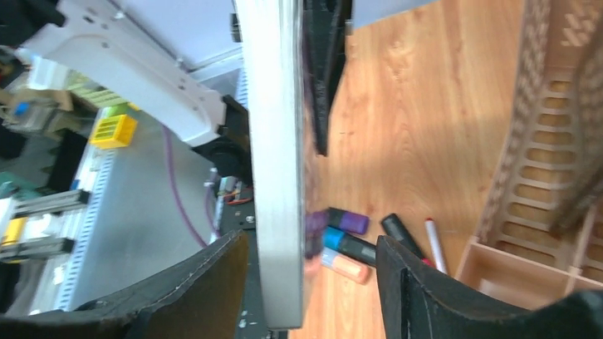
from the fingertips, is the orange highlighter under 0.2m away
Answer: nope
Which side of the fingers is the purple-capped marker on, and how far over in meters?
Answer: The side offset from the fingertips to the purple-capped marker works out to 0.035m right.
Looking at this photo, what's the depth of the purple-capped marker in meters?
Answer: Seen from the camera, the purple-capped marker lies at a depth of 0.474m.
